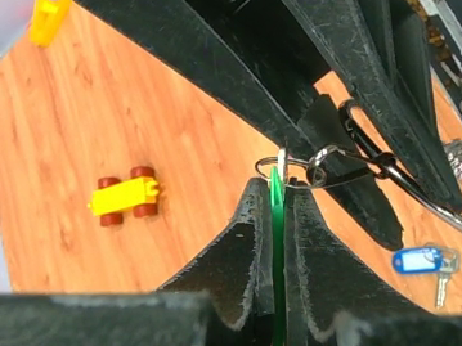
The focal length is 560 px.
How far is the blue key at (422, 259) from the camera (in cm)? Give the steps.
Actual size ~ 4.4 cm
Opposite edges: (393, 259), (442, 259)
Size in pixels = 442 - 393 = 49 px
Distance = focal length * actual size / size in pixels = 560 * 4.4 / 49 = 50.3 cm
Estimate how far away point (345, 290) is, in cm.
7.9
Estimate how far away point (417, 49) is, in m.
0.188
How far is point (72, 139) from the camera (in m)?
0.810
